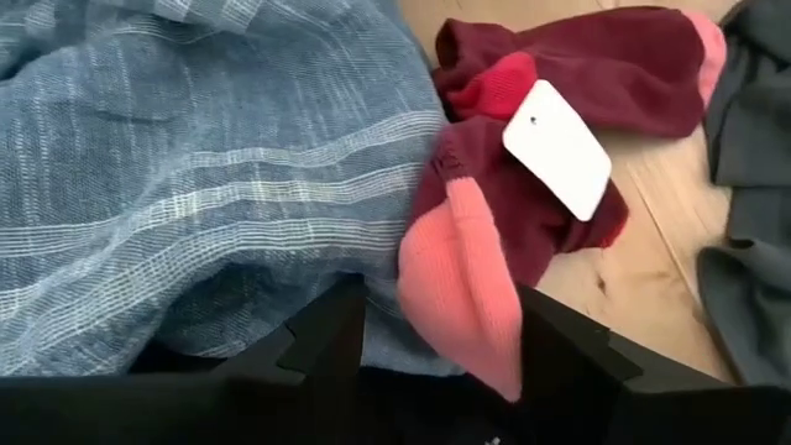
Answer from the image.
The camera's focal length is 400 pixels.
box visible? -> nope
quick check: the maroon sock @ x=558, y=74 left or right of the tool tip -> right
